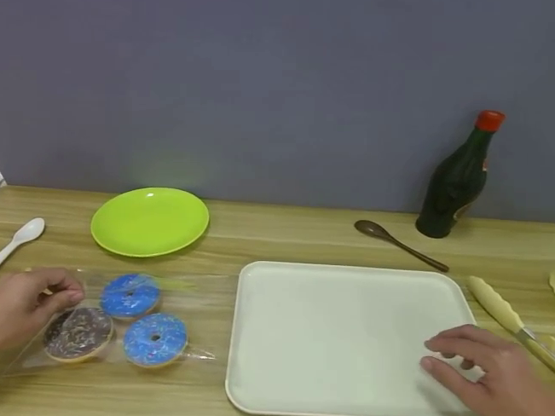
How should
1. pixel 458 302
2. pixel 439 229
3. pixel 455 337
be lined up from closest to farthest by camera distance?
1. pixel 455 337
2. pixel 458 302
3. pixel 439 229

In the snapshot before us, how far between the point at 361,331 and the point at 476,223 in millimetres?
351

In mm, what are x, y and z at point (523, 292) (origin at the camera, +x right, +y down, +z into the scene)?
(348, 133, 548)

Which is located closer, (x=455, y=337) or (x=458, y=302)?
(x=455, y=337)

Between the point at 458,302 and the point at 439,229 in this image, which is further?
the point at 439,229

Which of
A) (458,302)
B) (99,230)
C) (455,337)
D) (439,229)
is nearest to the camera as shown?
(455,337)

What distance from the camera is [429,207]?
2.020 feet

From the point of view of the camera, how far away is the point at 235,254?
0.56m

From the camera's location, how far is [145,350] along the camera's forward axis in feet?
1.32

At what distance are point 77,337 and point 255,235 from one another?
0.28 metres

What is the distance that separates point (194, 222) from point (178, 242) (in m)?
0.04

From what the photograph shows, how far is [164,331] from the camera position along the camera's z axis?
1.395ft

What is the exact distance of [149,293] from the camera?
1.512 ft

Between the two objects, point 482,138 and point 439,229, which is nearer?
point 482,138

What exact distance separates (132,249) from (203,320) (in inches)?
6.42

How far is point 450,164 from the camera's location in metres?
0.57

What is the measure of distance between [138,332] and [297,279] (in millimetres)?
209

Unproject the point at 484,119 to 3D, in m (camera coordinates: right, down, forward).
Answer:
(0.274, -0.130, 0.517)

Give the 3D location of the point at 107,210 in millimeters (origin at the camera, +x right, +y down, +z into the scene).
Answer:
(-255, 5, 571)

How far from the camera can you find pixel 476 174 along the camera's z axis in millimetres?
557

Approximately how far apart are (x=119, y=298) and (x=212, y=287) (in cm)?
11.5

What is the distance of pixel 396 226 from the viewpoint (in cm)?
64.9

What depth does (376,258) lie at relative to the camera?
1.883ft
